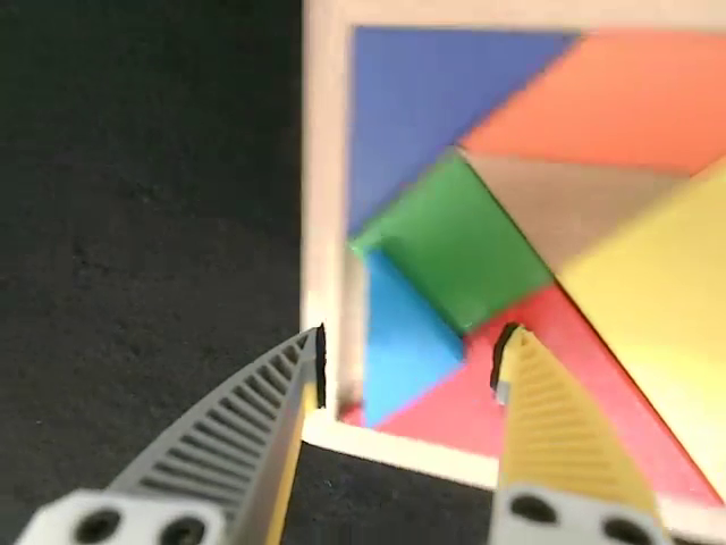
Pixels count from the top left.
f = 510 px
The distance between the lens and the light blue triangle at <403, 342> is 14.1 centimetres.
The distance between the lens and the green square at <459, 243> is 13.3 centimetres.
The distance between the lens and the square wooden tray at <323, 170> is 13.9 centimetres.
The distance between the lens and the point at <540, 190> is 12.6 centimetres.
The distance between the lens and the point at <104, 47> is 14.3 centimetres.
